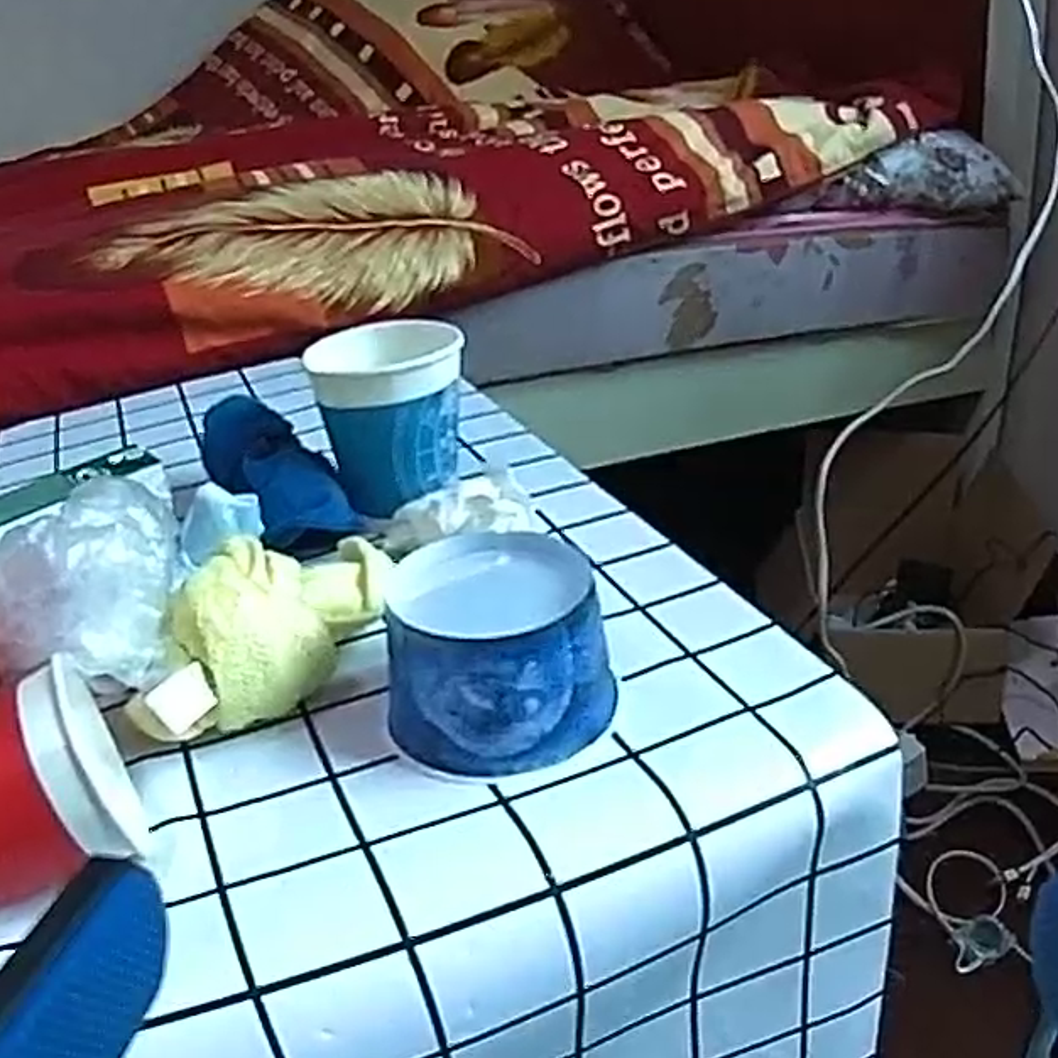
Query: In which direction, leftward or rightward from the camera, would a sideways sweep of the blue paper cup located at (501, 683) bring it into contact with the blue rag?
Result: Leftward
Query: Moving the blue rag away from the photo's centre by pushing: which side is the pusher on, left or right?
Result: Right
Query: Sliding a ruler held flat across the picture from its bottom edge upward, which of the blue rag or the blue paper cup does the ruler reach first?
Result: The blue paper cup
